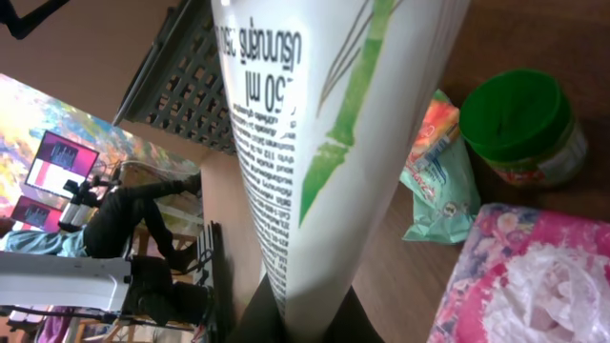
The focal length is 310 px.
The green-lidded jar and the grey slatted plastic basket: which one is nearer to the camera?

green-lidded jar

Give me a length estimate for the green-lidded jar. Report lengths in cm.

9.6

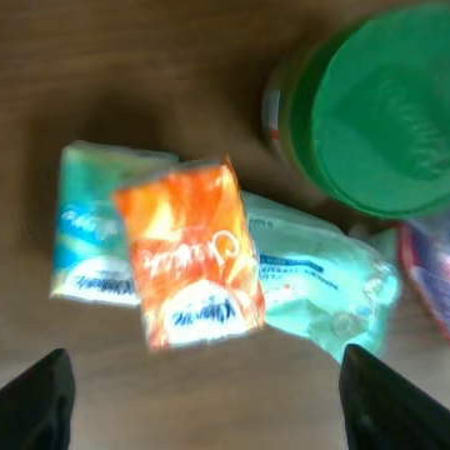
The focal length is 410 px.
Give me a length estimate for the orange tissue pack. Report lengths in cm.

7.7

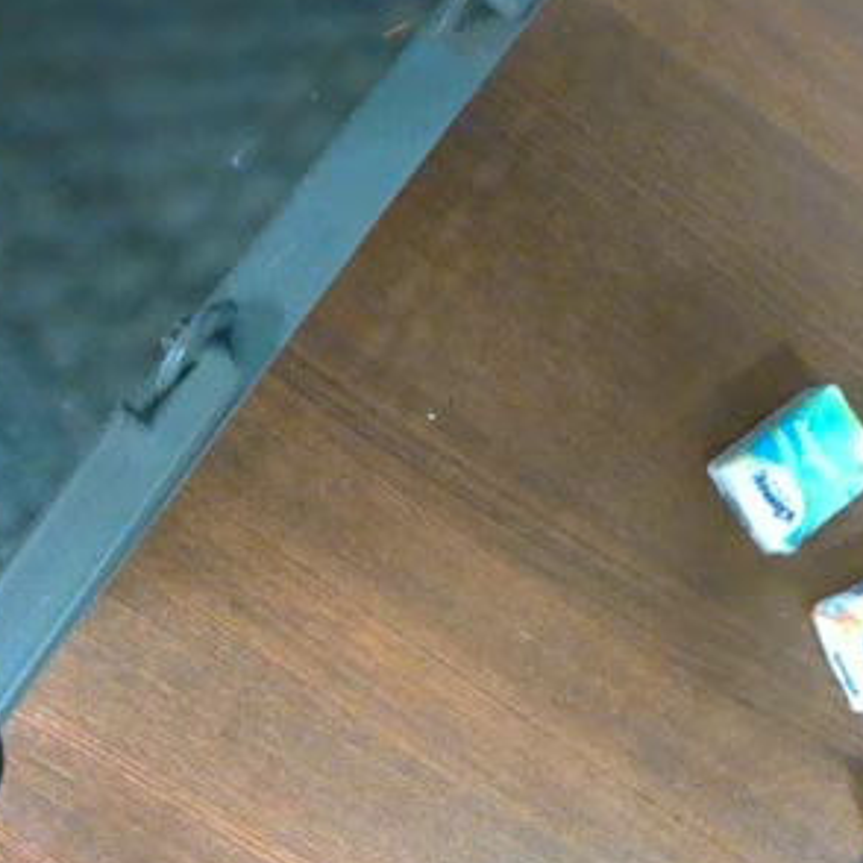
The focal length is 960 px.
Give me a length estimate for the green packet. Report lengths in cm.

7.7

